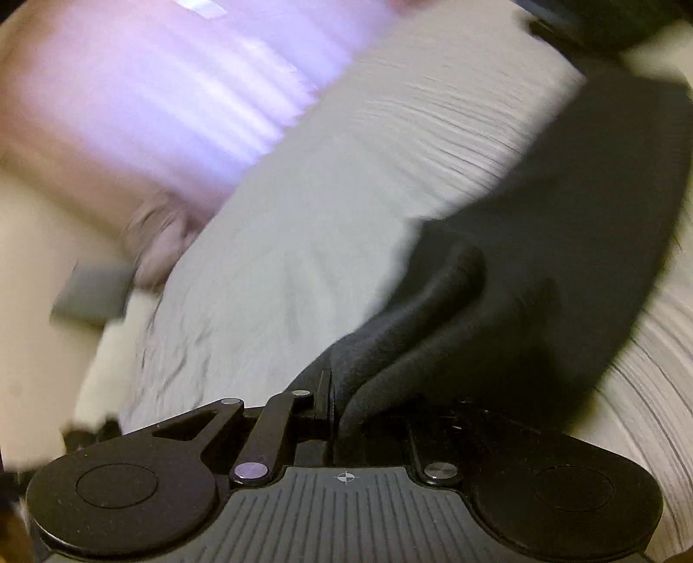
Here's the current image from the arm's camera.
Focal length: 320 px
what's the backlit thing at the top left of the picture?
a curtain, looks pinkish-purple

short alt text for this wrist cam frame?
Gripper holding dark cloth over a bed

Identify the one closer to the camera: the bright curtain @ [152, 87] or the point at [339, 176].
Of the bright curtain @ [152, 87] and the point at [339, 176], the one in front from the camera's view is the point at [339, 176].

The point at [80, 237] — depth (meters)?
The depth of the point at [80, 237] is 1.350 meters.

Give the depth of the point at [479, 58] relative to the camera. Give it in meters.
The estimated depth of the point at [479, 58] from the camera is 0.444 meters.

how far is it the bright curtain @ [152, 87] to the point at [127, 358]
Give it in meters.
The real-world distance between the bright curtain @ [152, 87] and the point at [127, 358] is approximately 1.346 meters.

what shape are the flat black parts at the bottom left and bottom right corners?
They're rounded, roughly disc-shaped.

